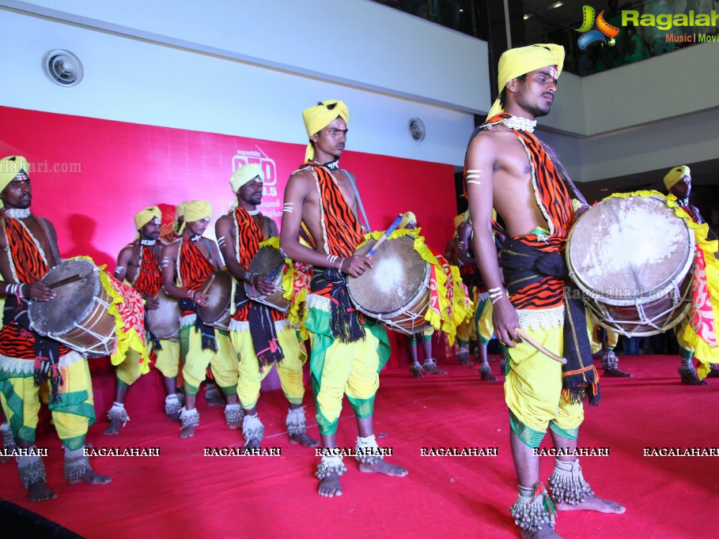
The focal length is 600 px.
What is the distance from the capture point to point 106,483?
3.90 m

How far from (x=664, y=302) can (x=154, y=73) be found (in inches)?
230

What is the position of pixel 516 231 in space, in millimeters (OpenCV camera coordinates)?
(683, -163, 2608)

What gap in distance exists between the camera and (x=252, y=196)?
4.97 m

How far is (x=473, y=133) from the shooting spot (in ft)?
8.78

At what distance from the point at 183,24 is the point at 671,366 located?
6600 millimetres

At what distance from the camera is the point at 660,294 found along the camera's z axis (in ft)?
7.33

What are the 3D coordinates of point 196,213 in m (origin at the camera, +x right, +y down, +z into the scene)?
(-1.52, -0.52, 5.60)

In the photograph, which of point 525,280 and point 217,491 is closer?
point 525,280

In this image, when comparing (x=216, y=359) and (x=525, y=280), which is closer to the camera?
(x=525, y=280)

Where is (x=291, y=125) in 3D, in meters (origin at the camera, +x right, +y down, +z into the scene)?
(-0.87, -1.84, 7.68)

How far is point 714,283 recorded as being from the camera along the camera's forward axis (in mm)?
2239

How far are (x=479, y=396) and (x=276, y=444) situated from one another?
2096 millimetres

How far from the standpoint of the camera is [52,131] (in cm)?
575

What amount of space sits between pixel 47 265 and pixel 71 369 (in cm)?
73

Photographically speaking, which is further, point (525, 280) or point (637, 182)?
point (637, 182)

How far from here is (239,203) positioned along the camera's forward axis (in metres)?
5.03

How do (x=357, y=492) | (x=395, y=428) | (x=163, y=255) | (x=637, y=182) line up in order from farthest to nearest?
(x=637, y=182) > (x=163, y=255) > (x=395, y=428) > (x=357, y=492)

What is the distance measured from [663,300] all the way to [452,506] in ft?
4.76

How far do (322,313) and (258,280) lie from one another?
0.99 m

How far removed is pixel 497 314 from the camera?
2.51m

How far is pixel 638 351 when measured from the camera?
9.06 metres

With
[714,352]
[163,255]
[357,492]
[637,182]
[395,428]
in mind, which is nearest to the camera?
[714,352]
